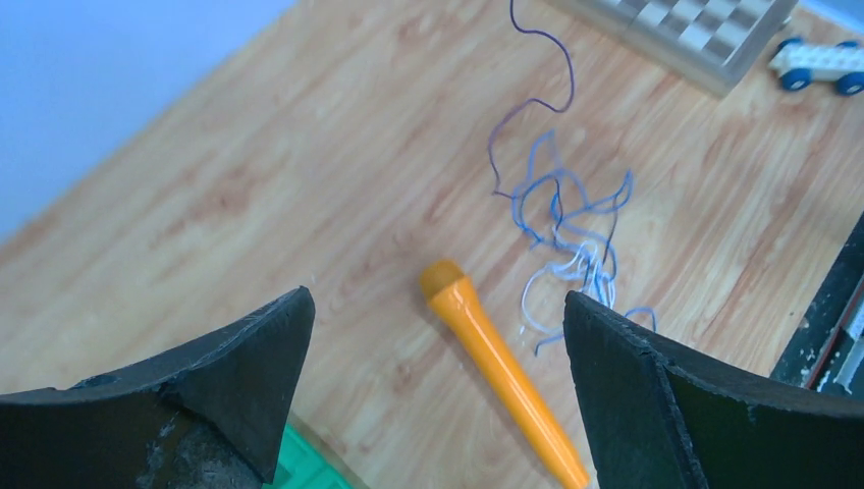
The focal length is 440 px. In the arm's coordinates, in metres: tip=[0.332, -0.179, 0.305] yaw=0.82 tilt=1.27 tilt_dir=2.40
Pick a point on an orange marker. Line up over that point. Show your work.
Orange marker: pixel (445, 282)
Spot straight below the gripper: (452, 380)
Offset right in the picture ~ -0.004 m
Offset up in the picture ~ 0.081 m
Picture right, in the arm's axes = (cos(yaw), sin(yaw)) = (cos(0.82), sin(0.82)) = (0.682, 0.731)
Picture up, in the arm's axes = (-sin(yaw), cos(yaw)) = (-0.731, 0.682)
Move = offset right * picture right + offset up * picture up = -0.004 * (0.682, 0.731) + 0.081 * (-0.731, 0.682) = (-0.062, 0.052) m
Goal = tip + move = (0.332, -0.179) + (-0.062, 0.052) = (0.270, -0.127) m
Length of the move = sqrt((-0.062)**2 + 0.052**2) = 0.081 m
Lined up to begin with (within 0.02 m)? 0.081 >= 0.02, so no
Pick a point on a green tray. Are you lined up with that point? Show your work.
Green tray: pixel (313, 469)
Spot straight below the gripper: (452, 380)
Offset right in the picture ~ -0.113 m
Offset up in the picture ~ -0.075 m
Picture right, in the arm's axes = (cos(yaw), sin(yaw)) = (cos(0.82), sin(0.82)) = (0.682, 0.731)
Picture up, in the arm's axes = (-sin(yaw), cos(yaw)) = (-0.731, 0.682)
Move = offset right * picture right + offset up * picture up = -0.113 * (0.682, 0.731) + (-0.075) * (-0.731, 0.682) = (-0.022, -0.134) m
Goal = tip + move = (0.332, -0.179) + (-0.022, -0.134) = (0.310, -0.313) m
Length of the move = sqrt((-0.022)**2 + (-0.134)**2) = 0.136 m
Lined up (within 0.02 m)? 0.136 >= 0.02, so no
